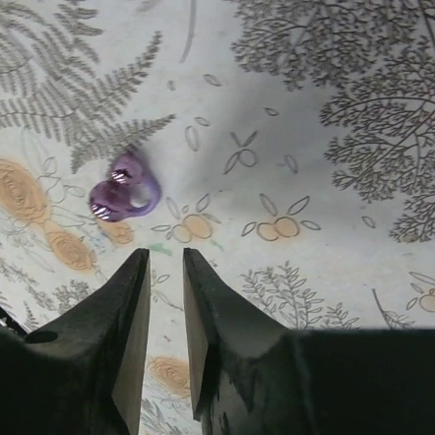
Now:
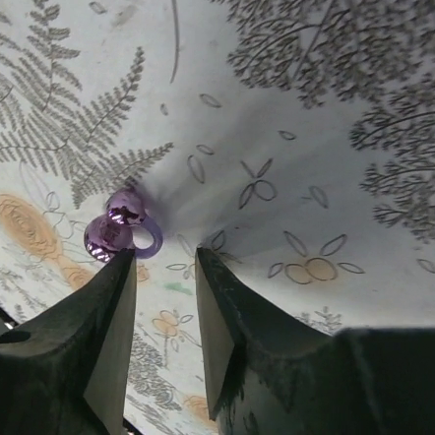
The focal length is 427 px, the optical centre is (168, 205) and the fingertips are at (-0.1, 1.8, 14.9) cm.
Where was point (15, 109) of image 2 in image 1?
[28, 78]
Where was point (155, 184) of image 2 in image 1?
[154, 151]
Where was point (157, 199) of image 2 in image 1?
[153, 164]
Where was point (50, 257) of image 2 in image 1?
[36, 222]
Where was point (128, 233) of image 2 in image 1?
[126, 194]
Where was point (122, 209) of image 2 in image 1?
[124, 171]
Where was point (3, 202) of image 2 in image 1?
out of view
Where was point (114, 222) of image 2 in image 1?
[116, 183]
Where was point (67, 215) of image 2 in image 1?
[62, 179]
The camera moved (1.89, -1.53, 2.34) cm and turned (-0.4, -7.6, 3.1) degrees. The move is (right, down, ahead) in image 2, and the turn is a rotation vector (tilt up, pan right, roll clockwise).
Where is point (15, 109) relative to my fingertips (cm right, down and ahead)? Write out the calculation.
In image 1: (28, 78)
Lens distortion: small
Corrected for the turn = (28, 78) rotated by (0.4, 7.6, -3.1) degrees = (82, 85)
Parallax in x = 82 - 15 = 67 px
Pixels from centre = 82 - 168 = -86 px
Depth = (focal length · move right - pixels from centre · move ahead) / parallax = (427 · 1.89 - (-86) · 2.34) / 67 = (807.03 - (-201.24)) / 67 = 1008.27 / 67 = 15.0 cm
Right of the camera = (x - centre x) · depth / focal length = (15 - 168) · 15.0 / 427 = -5.4 cm
Down from the camera = (y - centre y) · depth / focal length = (109 - 205) · 15.0 / 427 = -3.4 cm
Offset = (right, down, depth) - fingertips = (-5.4, -3.4, 15.0) - (-0.1, 1.8, 14.9) = (-5.3, -5.2, 0.1) cm
Between the fingers? no
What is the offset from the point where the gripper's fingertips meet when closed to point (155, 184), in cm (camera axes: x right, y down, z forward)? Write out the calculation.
In image 1: (154, 151)
Lens distortion: small
Corrected for the turn = (154, 151) rotated by (0.4, 7.6, -3.1) degrees = (208, 147)
Parallax in x = 208 - 155 = 53 px
Pixels from centre = 208 - 168 = 40 px
Depth = (focal length · move right - pixels from centre · move ahead) / parallax = (427 · 1.89 - 40 · 2.34) / 53 = (807.03 - 93.6) / 53 = 713.43 / 53 = 13.5 cm
Right of the camera = (x - centre x) · depth / focal length = (155 - 168) · 13.5 / 427 = -0.4 cm
Down from the camera = (y - centre y) · depth / focal length = (184 - 205) · 13.5 / 427 = -0.7 cm
Offset = (right, down, depth) - fingertips = (-0.4, -0.7, 13.5) - (-0.1, 1.8, 14.9) = (-0.3, -2.5, -1.4) cm
Between the fingers? no
